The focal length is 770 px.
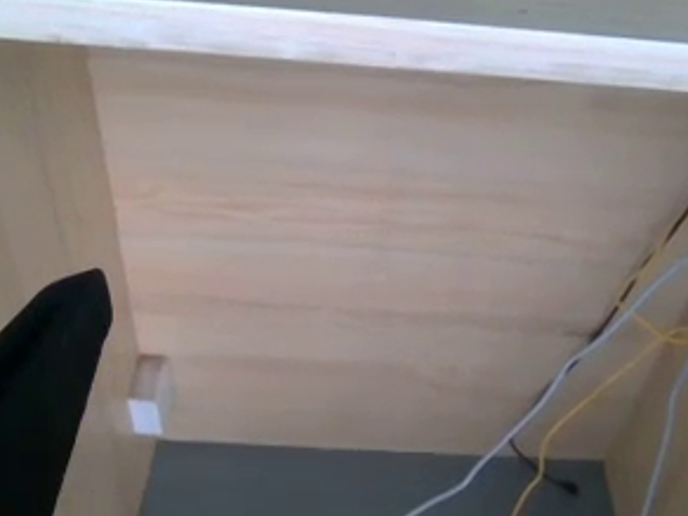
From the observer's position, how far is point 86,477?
0.894 metres

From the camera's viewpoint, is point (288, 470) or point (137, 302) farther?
point (288, 470)

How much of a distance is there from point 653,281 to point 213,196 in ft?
1.839

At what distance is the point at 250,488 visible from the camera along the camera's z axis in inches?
47.08

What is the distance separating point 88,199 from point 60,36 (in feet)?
2.033

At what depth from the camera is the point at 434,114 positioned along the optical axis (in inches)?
33.88

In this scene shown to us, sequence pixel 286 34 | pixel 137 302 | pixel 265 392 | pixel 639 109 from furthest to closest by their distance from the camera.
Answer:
pixel 265 392
pixel 137 302
pixel 639 109
pixel 286 34

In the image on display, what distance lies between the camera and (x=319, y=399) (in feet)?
3.867

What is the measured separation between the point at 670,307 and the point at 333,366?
0.465 meters

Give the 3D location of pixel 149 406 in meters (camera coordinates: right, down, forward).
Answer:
(-0.265, 0.206, 1.071)

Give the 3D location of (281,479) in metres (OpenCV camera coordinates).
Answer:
(-0.096, 0.349, 1.210)

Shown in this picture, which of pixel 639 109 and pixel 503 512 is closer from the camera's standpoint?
pixel 639 109

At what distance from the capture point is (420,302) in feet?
3.432

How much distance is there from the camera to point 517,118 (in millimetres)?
863

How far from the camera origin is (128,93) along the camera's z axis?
2.791ft

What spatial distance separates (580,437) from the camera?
1.218 m

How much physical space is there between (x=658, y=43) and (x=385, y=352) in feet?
2.886

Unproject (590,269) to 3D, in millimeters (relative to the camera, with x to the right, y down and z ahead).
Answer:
(317, 17, 1003)

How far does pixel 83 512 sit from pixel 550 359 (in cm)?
65.5

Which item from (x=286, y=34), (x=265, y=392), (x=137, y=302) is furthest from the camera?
(x=265, y=392)

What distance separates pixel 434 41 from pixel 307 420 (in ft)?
3.345

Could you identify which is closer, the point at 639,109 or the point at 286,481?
the point at 639,109

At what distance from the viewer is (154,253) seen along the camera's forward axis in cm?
99.6
